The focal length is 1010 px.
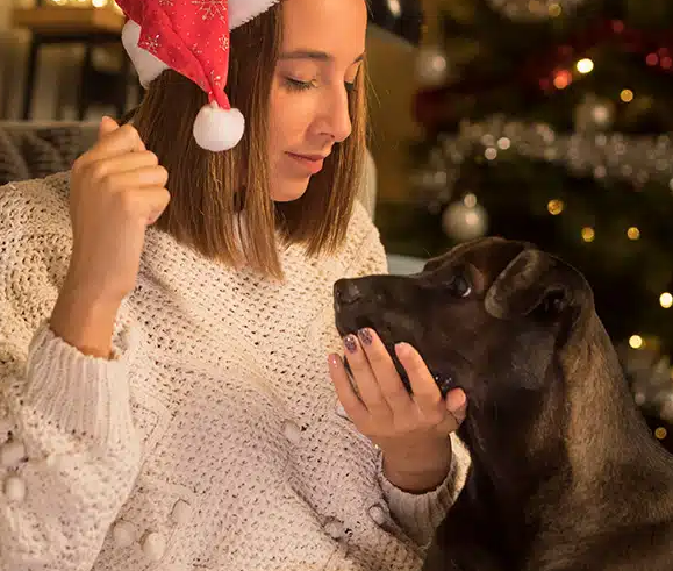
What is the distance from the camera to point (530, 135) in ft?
9.95

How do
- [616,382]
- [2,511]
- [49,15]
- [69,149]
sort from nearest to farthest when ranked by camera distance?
1. [2,511]
2. [616,382]
3. [69,149]
4. [49,15]

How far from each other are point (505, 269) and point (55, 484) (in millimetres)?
505

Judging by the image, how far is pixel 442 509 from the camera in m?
1.27

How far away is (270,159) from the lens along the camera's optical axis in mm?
1249

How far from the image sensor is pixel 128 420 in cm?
100

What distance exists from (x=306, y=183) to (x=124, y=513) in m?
0.47

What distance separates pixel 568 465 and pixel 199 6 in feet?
2.08

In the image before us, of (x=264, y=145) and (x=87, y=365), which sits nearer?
(x=87, y=365)

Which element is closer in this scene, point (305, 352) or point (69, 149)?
point (305, 352)

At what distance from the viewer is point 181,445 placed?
3.78 ft

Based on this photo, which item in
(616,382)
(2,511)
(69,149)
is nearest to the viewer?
(2,511)

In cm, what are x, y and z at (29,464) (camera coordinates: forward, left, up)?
(95, 29, -17)

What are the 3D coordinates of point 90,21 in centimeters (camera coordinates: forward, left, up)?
(390, 95, 102)

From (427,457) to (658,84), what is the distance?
2017 millimetres

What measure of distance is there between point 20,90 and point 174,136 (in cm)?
346

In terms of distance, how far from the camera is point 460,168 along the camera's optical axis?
10.6 feet

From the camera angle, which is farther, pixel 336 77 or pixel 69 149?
pixel 69 149

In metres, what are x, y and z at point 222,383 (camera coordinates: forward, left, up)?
(1.19, 0.13, -0.11)

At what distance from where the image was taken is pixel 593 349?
1.11 metres

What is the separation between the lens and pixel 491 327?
1.07m

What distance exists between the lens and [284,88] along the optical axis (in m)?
1.22

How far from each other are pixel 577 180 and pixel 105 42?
6.72ft
